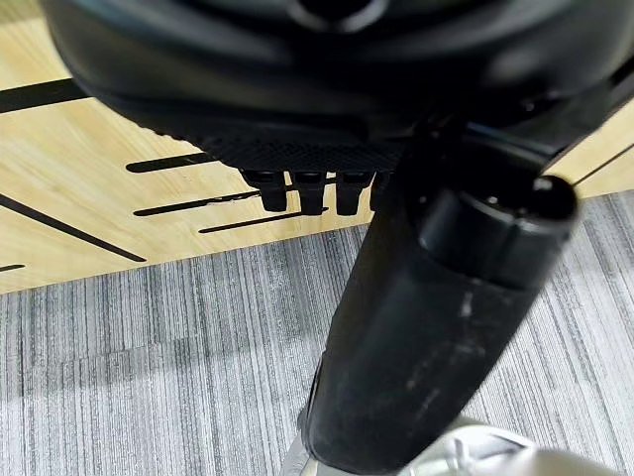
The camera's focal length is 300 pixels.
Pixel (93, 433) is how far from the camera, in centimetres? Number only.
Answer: 54.1
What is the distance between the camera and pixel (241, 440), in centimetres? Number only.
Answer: 55.5
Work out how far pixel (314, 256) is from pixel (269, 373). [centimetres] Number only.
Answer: 24.9
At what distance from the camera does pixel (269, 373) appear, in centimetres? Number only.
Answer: 58.7
